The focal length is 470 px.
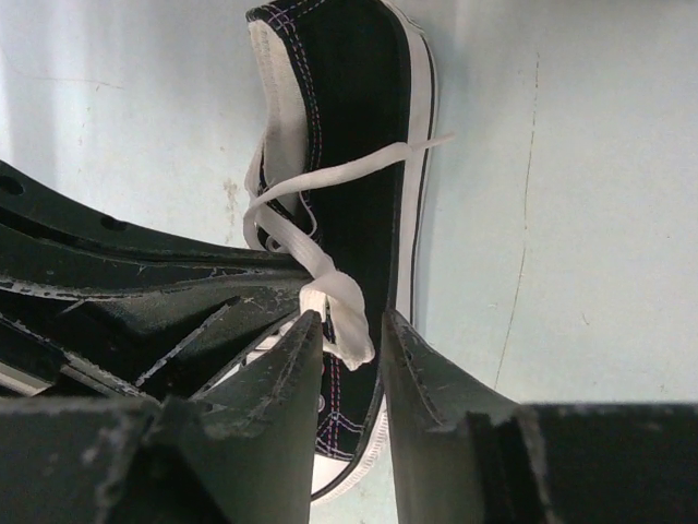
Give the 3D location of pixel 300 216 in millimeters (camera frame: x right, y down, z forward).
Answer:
(-20, -18, 193)

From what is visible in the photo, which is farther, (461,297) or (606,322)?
(461,297)

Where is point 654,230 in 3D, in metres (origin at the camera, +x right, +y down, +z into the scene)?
(0.109, -0.011, 0.166)

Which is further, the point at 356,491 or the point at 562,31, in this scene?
the point at 356,491

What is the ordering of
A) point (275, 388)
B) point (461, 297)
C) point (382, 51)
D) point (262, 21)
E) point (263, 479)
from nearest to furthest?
point (263, 479) → point (275, 388) → point (262, 21) → point (382, 51) → point (461, 297)

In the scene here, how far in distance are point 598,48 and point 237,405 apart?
16.8 cm

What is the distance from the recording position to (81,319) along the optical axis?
155 millimetres

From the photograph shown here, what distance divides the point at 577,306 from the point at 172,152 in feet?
0.799

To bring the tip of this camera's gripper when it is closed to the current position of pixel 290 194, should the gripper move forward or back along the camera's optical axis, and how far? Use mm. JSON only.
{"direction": "forward", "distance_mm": 37}

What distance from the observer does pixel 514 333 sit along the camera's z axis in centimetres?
20.2

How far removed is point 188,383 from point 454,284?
0.395 ft

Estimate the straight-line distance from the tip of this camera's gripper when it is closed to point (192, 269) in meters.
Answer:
0.059

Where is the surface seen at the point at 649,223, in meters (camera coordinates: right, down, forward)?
(0.108, -0.014, 0.166)

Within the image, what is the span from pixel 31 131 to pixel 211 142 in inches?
8.32

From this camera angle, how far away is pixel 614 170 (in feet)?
0.552

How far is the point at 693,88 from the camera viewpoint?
0.151 meters

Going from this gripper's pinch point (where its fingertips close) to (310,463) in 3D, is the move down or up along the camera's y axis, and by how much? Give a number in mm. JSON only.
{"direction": "down", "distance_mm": 33}

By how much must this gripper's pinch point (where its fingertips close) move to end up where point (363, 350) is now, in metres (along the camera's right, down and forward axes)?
(0.005, 0.012, 0.012)

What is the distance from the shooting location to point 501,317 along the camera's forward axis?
0.204 m

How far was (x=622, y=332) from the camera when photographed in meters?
0.179

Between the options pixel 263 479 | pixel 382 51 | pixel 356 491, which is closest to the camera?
pixel 263 479

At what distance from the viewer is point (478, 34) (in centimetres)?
18.2

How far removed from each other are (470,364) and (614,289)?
7.0 centimetres

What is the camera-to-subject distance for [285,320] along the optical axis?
0.612 ft

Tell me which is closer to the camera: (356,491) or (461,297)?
(461,297)

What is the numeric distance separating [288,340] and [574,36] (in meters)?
0.146

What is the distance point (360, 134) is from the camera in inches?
7.14
